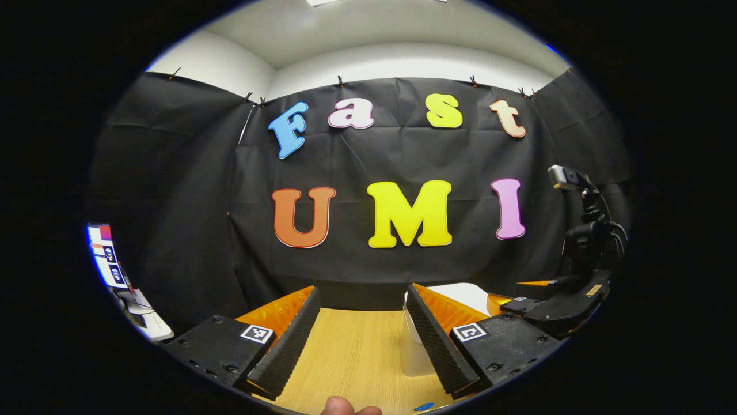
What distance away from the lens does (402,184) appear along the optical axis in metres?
0.682

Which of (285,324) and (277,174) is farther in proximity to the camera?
(277,174)

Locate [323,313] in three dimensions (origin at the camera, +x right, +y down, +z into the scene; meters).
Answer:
(-0.169, 0.463, 0.621)

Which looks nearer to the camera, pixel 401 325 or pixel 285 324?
pixel 285 324

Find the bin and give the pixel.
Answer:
(460,293)

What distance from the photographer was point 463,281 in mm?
648

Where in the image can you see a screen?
[109,259]

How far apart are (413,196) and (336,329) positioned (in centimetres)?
62.2

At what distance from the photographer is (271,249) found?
2.272 feet

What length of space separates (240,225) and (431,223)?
31.47 inches

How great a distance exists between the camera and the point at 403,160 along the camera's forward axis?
0.691 meters

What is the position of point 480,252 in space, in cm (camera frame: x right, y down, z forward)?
(47.4, 19.1, 64.0)

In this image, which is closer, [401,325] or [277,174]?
[401,325]

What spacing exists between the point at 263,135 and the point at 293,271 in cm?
74.1

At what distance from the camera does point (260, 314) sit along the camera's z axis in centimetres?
8.2

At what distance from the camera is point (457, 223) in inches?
25.98

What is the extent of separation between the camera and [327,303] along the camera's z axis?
672mm

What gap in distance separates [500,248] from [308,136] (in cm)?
99.8

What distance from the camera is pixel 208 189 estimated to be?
557 millimetres
